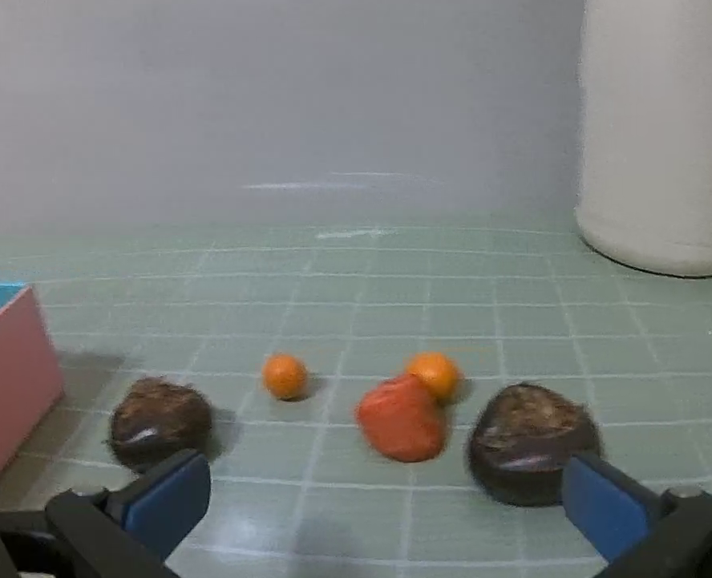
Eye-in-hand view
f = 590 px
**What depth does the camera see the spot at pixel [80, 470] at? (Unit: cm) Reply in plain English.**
The camera sees the spot at pixel [80, 470] at a depth of 21.2 centimetres.

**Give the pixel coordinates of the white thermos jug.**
[676, 78]

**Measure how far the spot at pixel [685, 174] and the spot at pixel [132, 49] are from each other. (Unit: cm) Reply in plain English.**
The estimated distance from the spot at pixel [132, 49] to the spot at pixel [685, 174] is 42.4 centimetres.

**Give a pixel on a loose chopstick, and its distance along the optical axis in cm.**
I don't see a loose chopstick.

